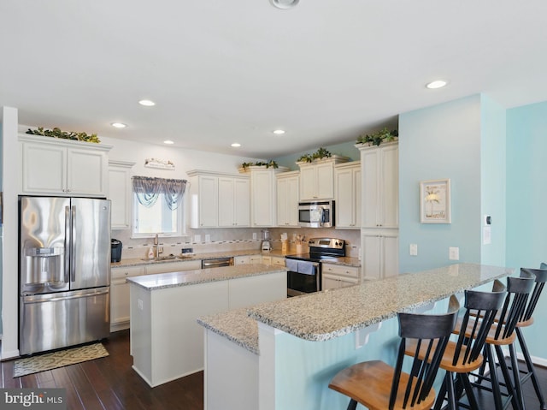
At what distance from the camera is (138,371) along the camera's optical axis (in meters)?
3.12

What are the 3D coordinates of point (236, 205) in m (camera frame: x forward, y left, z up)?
(5.84, 0.65, -0.02)

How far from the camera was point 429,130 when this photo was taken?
3.33m

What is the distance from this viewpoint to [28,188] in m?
3.61

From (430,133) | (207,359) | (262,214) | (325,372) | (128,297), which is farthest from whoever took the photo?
(262,214)

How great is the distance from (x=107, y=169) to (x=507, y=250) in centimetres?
470

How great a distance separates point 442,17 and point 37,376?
427 centimetres

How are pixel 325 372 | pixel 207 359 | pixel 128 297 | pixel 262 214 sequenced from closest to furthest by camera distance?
1. pixel 325 372
2. pixel 207 359
3. pixel 128 297
4. pixel 262 214

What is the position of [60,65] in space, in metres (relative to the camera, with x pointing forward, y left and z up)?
(2.46, 1.58, 1.03)

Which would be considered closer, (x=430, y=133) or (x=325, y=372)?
(x=325, y=372)

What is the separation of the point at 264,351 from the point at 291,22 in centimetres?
177

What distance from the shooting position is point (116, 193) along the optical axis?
4598 millimetres

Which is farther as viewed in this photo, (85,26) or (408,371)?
(408,371)

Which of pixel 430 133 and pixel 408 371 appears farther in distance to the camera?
pixel 430 133

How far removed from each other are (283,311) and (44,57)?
2.41m

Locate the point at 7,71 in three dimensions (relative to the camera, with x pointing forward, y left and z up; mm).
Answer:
(2555, 2047, 1025)

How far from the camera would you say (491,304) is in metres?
1.72

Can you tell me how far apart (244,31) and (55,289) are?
3.39 m

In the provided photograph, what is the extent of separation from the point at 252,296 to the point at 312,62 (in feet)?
7.84

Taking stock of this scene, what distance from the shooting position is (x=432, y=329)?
131 centimetres

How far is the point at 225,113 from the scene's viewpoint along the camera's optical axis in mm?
3629

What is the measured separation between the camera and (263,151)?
227 inches

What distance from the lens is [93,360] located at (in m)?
3.42
